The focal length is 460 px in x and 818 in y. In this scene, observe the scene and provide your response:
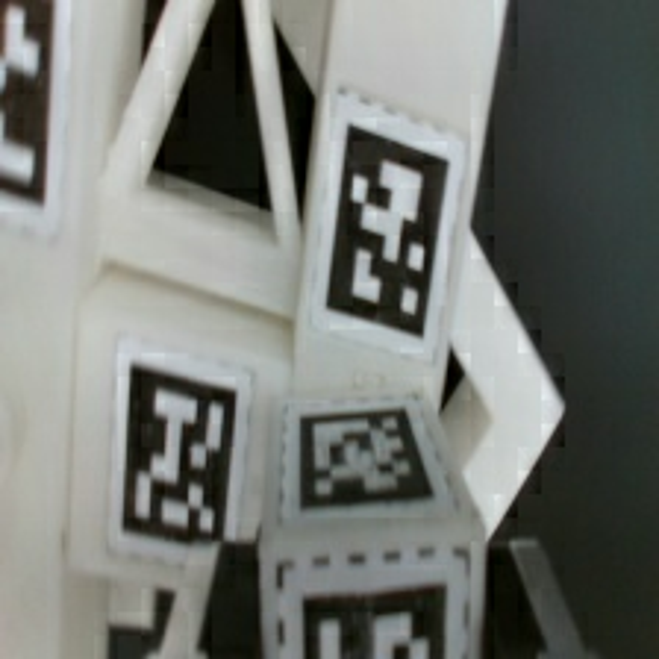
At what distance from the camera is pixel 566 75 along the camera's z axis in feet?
0.591

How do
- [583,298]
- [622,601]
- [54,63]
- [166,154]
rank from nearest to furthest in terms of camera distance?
[54,63], [166,154], [583,298], [622,601]

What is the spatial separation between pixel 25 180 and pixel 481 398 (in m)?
0.157

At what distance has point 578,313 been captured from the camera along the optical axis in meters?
0.196

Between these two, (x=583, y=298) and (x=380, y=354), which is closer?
(x=380, y=354)

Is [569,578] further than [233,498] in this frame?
Yes

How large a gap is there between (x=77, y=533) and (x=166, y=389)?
0.039 meters

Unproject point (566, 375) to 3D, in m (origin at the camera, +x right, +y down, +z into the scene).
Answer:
(0.100, 0.012, 0.201)

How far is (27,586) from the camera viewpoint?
0.478 ft

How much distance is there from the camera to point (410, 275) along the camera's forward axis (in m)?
0.134

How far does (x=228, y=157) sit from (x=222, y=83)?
1.5 centimetres

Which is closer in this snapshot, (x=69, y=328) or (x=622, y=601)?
(x=69, y=328)

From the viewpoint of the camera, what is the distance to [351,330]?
135 millimetres

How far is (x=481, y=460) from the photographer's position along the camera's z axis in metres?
0.176

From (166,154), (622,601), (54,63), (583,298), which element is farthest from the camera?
(622,601)

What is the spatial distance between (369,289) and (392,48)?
0.038 m

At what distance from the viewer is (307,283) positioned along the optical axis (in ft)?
0.436

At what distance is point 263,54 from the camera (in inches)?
5.47

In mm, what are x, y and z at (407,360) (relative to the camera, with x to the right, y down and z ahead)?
(22, 6, 137)

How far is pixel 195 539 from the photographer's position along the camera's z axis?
0.475 ft

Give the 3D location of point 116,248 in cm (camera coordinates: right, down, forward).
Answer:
(-6.5, -1.3, 14.0)

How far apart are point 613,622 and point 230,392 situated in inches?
7.88

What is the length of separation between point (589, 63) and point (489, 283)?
6.6 centimetres
